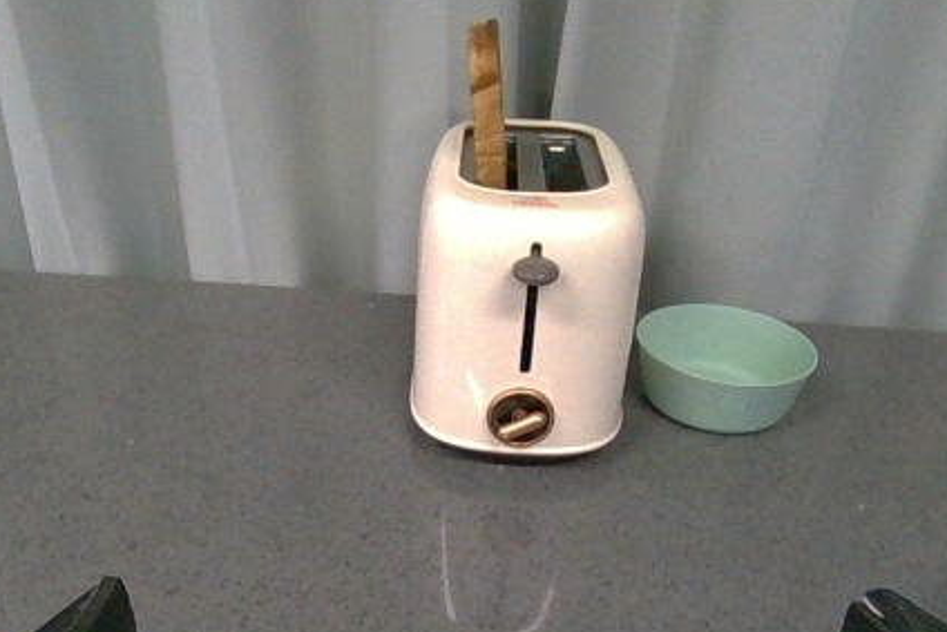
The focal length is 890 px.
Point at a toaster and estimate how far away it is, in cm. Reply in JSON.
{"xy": [528, 264], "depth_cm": 46.7}
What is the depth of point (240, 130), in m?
0.706
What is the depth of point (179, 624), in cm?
43.7
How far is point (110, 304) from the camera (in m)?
0.766
